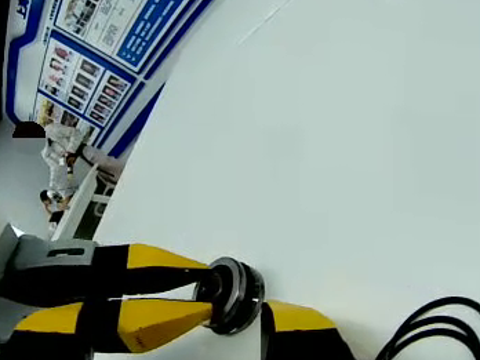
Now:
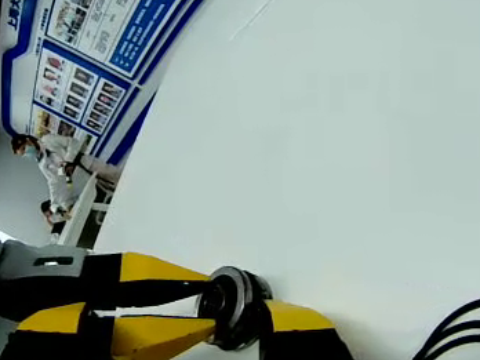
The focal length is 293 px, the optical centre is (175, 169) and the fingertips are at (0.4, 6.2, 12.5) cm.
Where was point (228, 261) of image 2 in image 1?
[226, 252]
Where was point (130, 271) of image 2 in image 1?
[136, 259]
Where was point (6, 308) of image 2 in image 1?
[20, 294]
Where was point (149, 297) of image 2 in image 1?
[153, 284]
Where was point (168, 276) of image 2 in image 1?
[171, 264]
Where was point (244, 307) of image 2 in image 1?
[239, 294]
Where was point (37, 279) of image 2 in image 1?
[50, 268]
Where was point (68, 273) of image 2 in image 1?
[79, 262]
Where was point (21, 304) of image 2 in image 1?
[34, 290]
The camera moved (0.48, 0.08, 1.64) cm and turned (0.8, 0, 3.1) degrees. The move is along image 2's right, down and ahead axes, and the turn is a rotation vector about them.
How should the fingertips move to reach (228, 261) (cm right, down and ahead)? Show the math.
In image 1: (226, 252)
Lens distortion: small
With the camera's turn undone = (226, 252) rotated by (-0.8, 0, -3.1) degrees = (231, 254)
Shift in y = 254 − 261 = -7 px, too small to triangulate
Depth ≈ 17.6 cm
Right of the camera ≈ 3.3 cm
Down from the camera ≈ 5.8 cm
Offset = (right, down, depth) − fingertips = (3.3, 5.8, 17.6) − (0.4, 6.2, 12.5) = (2.9, -0.4, 5.1) cm
Would closing now pinch that exact spot? no
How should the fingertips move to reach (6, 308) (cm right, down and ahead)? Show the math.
In image 1: (20, 294)
Lens distortion: too large to triangulate
Depth ≈ 13.5 cm
Right of the camera ≈ -9.8 cm
Down from the camera ≈ 8.1 cm
Offset = (right, down, depth) − fingertips = (-9.8, 8.1, 13.5) − (0.4, 6.2, 12.5) = (-10.2, 1.9, 1.0) cm
Would closing now pinch that exact spot? no
